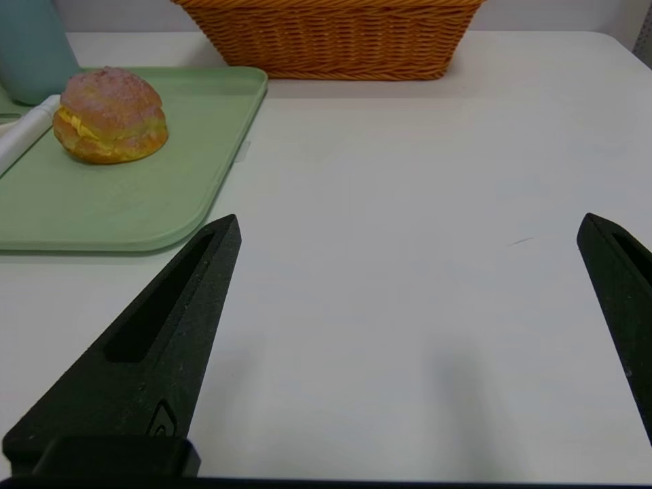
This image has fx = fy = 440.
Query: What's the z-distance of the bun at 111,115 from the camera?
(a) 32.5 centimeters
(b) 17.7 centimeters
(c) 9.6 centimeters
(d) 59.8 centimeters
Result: (a)
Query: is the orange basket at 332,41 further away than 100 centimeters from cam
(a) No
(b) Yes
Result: (a)
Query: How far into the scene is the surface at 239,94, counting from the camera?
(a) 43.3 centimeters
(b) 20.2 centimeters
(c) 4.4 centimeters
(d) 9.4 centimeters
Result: (a)
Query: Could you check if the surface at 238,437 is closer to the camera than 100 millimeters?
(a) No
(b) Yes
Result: (a)
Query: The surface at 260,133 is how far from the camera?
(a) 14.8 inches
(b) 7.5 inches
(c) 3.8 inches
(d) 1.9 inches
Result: (a)
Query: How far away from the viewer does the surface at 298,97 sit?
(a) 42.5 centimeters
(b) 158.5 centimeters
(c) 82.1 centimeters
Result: (a)
